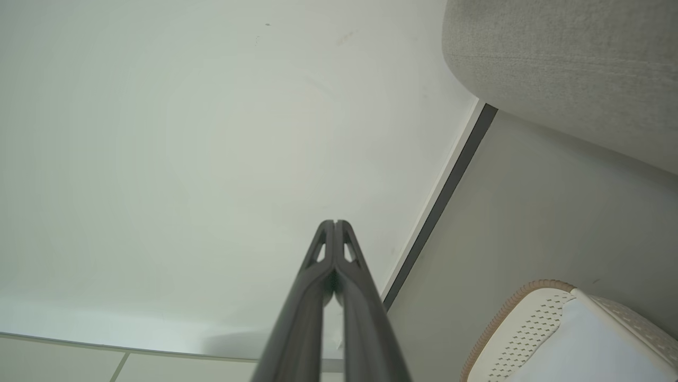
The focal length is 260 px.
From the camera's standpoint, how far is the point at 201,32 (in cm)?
52.4

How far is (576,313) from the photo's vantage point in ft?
1.224

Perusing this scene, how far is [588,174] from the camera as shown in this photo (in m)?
0.439

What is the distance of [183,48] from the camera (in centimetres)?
53.6

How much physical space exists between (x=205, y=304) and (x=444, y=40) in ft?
3.485

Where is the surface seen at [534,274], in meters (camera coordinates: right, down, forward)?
(0.393, 0.128, 0.505)

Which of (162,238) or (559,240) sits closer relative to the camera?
(559,240)

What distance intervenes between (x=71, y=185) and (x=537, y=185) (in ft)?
3.774

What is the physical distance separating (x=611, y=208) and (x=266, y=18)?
2.371ft

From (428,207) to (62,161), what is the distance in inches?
39.95

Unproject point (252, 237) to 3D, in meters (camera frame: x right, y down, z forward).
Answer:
(-0.271, 0.085, 0.816)

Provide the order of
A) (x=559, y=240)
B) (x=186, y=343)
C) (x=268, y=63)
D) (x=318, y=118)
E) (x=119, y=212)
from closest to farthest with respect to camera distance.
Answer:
(x=559, y=240) → (x=268, y=63) → (x=318, y=118) → (x=119, y=212) → (x=186, y=343)

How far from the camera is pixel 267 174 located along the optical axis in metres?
0.710

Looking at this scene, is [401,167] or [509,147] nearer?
[509,147]

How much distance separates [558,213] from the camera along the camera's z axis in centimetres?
48.1

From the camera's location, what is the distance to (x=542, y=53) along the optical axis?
20.2cm

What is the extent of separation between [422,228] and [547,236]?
381 mm

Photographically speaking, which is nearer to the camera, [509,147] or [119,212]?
[509,147]

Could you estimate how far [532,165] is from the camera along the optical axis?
0.552 metres

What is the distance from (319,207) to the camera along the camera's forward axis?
77.9 centimetres

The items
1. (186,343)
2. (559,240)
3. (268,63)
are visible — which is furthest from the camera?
(186,343)

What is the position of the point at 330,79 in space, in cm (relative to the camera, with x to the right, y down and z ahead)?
(-1.8, -30.5, 59.7)

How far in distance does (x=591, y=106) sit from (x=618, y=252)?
1.114 feet
